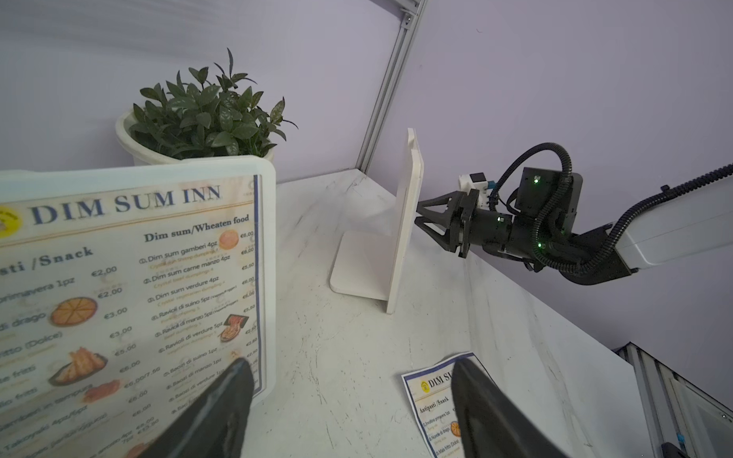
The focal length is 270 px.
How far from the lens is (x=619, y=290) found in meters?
0.556

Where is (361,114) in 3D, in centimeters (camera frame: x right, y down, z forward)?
(-1.5, -28.9, 70.6)

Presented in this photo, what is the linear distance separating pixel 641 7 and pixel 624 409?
591 millimetres

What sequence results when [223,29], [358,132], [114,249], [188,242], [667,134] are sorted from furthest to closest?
[358,132]
[667,134]
[223,29]
[188,242]
[114,249]

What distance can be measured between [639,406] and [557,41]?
60.0cm

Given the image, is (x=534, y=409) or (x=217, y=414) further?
(x=534, y=409)

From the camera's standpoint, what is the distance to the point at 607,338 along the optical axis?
1.936 ft

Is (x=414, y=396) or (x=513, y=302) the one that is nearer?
(x=414, y=396)

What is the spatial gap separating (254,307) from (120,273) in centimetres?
9.6

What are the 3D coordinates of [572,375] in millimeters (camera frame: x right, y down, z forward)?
(326, 217, 440)

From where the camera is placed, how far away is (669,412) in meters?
0.453

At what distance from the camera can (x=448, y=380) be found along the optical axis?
13.85 inches

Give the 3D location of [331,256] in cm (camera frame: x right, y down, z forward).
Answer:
(-6.1, 4.4, 45.4)

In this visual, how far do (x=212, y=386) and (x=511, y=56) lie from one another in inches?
27.43

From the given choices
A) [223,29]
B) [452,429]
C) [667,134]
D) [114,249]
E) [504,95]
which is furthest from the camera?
[504,95]

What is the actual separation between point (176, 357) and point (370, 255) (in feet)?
1.133

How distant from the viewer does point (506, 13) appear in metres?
0.538

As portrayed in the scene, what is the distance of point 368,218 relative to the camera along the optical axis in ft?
1.932

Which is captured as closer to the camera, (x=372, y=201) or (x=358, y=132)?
(x=372, y=201)

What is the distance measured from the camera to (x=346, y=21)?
516 millimetres

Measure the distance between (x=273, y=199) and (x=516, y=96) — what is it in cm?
58.7

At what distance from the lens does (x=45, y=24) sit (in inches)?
9.71

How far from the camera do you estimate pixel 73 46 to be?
0.879 feet
